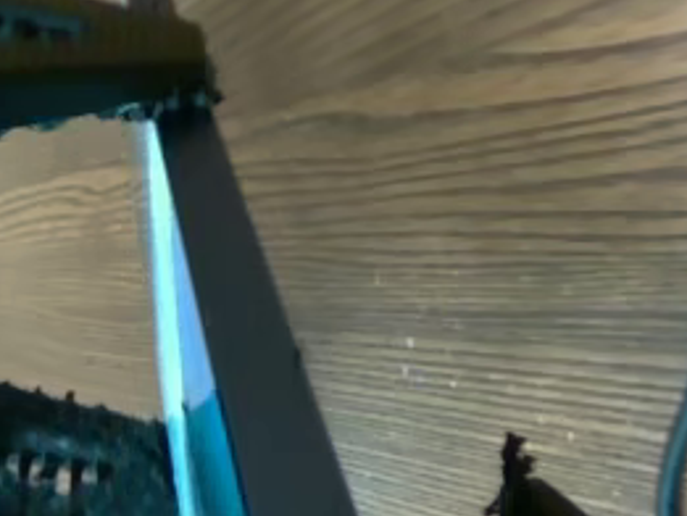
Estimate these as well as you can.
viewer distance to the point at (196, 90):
105 mm
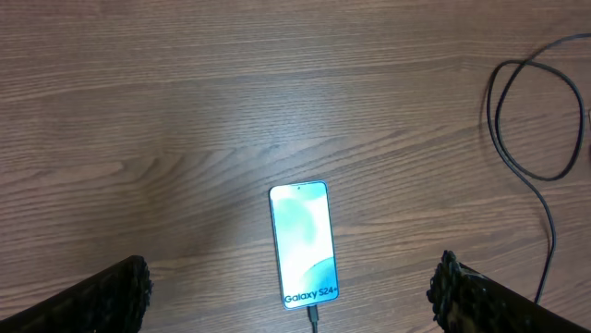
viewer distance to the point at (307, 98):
403 mm
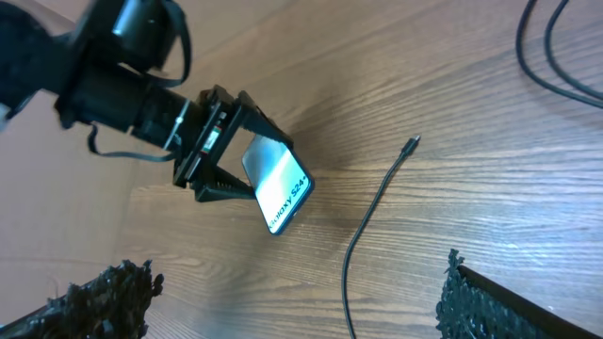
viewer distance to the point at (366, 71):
457 mm
